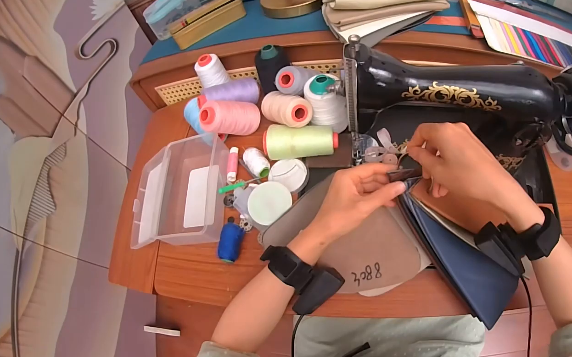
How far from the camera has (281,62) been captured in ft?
1.478

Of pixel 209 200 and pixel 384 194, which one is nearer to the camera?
pixel 384 194

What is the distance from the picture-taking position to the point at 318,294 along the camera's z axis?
12.28 inches

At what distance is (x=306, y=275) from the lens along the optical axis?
323mm

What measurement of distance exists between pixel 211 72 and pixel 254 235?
0.979 ft

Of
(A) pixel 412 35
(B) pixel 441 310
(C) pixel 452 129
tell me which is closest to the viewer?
(C) pixel 452 129

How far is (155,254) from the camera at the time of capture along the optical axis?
44.6 centimetres

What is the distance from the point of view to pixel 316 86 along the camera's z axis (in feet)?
1.287

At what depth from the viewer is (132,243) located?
0.456m

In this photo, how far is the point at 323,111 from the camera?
412mm

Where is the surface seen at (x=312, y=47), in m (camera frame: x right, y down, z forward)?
(0.038, -0.241, 0.477)

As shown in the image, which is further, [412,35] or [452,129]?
[412,35]

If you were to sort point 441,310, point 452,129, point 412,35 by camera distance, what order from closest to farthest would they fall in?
point 452,129 < point 441,310 < point 412,35

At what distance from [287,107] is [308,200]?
13.7cm

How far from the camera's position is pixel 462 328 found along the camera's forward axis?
44.5cm

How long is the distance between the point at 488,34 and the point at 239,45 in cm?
44.9

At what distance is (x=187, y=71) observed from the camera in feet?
1.834

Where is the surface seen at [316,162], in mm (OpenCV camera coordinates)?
(48, -26, 444)

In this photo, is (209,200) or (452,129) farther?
(209,200)

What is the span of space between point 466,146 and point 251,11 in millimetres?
533

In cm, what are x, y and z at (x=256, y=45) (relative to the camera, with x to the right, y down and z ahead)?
(-6.3, -24.0, 47.0)

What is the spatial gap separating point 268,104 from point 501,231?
1.236 feet

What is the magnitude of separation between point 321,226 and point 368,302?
0.393 feet
